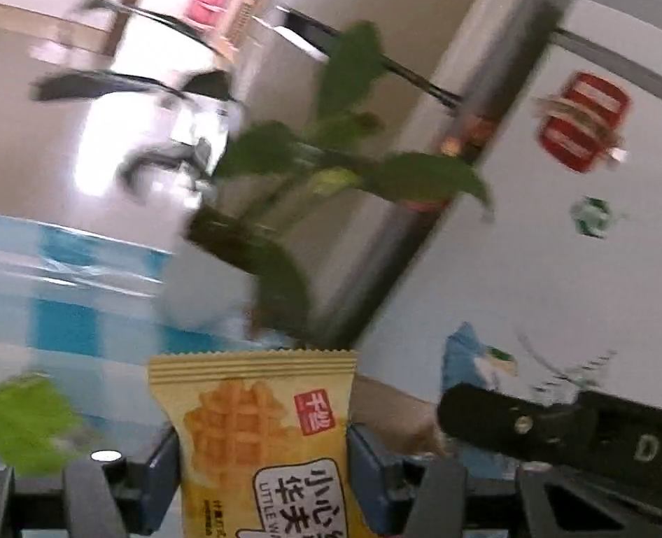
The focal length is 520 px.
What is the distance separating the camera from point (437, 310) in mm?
532

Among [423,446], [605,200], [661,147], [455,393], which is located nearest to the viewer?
[455,393]

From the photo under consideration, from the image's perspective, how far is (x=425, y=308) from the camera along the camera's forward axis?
1.800 feet

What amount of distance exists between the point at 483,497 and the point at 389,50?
570mm

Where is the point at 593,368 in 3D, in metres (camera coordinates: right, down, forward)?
(0.209, 0.073, 0.370)

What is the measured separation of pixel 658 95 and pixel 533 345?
24.4cm

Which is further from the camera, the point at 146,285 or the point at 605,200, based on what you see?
the point at 146,285

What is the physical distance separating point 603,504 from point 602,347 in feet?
1.098

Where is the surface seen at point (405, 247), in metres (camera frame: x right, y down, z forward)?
(0.087, -0.026, 0.602)

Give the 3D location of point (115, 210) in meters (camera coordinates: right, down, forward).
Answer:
(-0.508, -0.146, 1.160)

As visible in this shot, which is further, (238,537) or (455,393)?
(455,393)

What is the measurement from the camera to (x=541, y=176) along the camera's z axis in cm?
45.1

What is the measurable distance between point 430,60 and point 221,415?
47.8 cm

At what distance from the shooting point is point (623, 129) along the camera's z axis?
0.384 m

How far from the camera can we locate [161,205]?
4.275ft

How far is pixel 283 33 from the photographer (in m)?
0.891

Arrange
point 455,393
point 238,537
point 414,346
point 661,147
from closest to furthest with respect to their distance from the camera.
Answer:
point 238,537
point 455,393
point 661,147
point 414,346

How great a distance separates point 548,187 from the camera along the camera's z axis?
44.4 centimetres

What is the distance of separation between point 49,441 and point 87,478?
21.8cm

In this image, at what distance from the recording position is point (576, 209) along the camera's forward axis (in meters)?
0.413

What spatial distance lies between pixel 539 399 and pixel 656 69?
0.989 feet

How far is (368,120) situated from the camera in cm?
46.2
